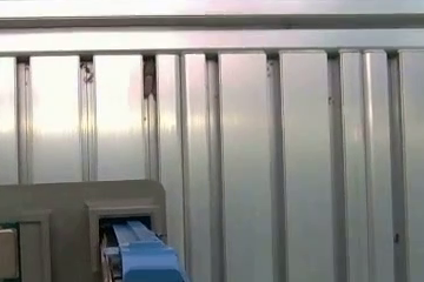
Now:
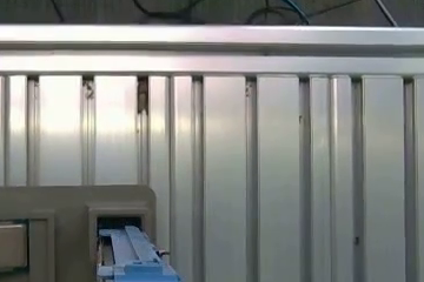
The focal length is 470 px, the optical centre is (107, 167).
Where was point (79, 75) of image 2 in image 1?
[76, 56]
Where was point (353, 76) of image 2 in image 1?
[389, 51]
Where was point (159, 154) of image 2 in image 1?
[170, 146]
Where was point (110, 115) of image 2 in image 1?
[112, 102]
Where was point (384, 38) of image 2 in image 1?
[422, 5]
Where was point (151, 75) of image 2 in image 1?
[158, 54]
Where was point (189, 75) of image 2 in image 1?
[201, 53]
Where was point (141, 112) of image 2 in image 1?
[148, 97]
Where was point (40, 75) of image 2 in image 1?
[31, 56]
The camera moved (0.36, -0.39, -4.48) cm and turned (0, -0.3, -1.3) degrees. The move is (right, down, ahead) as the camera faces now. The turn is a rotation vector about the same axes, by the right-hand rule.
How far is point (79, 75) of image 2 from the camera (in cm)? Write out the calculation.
Match in image 1: (76, 56)
Lens distortion: small
Without the rotation = (76, 56) rotated by (0, 0.3, 1.3) degrees = (81, 55)
Disparity in y = 55 - 75 = -20 px
Pixels from centre = 55 - 167 = -112 px
Depth = (focal length * move down - pixels from centre * move ahead) / disparity = (470 * (-0.39) - (-112) * (-4.48)) / (-20) = (-183.3 - 501.76) / (-20) = -685.06 / (-20) = 34.3 cm
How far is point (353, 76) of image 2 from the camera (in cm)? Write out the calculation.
Match in image 1: (389, 51)
Lens distortion: small
Without the rotation = (389, 51) rotated by (0, 0.3, 1.3) degrees = (395, 57)
Disparity in x = 395 - 353 = 42 px
Pixels from centre = 395 - 107 = 288 px
Depth = (focal length * move right - pixels from centre * move ahead) / disparity = (470 * 0.36 - 288 * (-4.48)) / 42 = (169.2 - (-1290.24)) / 42 = 1459.44 / 42 = 34.7 cm
